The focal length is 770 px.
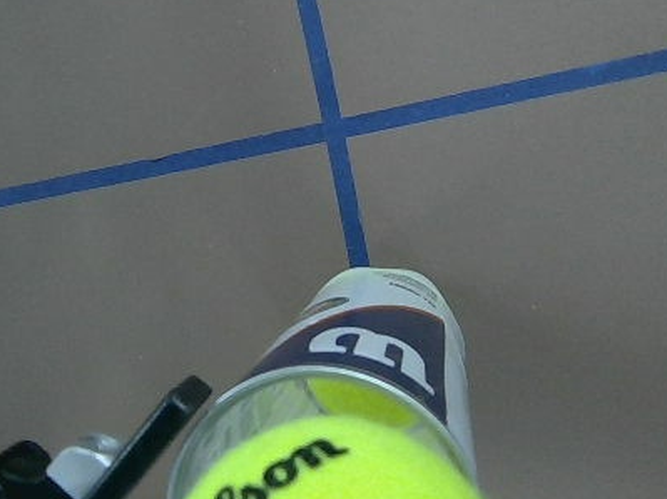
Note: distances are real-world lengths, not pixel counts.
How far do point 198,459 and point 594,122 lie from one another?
0.267 m

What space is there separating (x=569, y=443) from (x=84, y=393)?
0.255 meters

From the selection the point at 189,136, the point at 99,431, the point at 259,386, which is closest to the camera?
the point at 259,386

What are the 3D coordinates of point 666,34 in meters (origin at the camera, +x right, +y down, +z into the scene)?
(0.154, -0.100, 0.365)

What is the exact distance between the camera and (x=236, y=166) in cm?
40.1

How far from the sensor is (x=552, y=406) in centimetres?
39.2

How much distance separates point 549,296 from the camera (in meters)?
0.387

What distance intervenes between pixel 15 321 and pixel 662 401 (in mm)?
339

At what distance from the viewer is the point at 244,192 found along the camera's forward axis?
0.402 metres

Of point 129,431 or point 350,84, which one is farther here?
point 129,431

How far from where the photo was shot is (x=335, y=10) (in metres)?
0.385

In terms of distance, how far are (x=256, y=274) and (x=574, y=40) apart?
0.194 m

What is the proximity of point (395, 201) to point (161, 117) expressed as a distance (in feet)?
0.433

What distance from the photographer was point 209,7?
1.291ft

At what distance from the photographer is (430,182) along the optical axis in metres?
0.388

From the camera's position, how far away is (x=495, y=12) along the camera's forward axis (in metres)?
0.374

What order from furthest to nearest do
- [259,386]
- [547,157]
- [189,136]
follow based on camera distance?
[189,136], [547,157], [259,386]

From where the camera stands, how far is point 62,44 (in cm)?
40.8

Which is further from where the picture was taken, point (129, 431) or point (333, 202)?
point (129, 431)

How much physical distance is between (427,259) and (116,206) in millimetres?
169

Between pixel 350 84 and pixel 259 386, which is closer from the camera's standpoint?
pixel 259 386

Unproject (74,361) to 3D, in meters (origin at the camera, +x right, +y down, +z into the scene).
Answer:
(-0.145, 0.063, 0.427)

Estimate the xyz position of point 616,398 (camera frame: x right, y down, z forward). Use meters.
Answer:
(0.134, 0.070, 0.388)
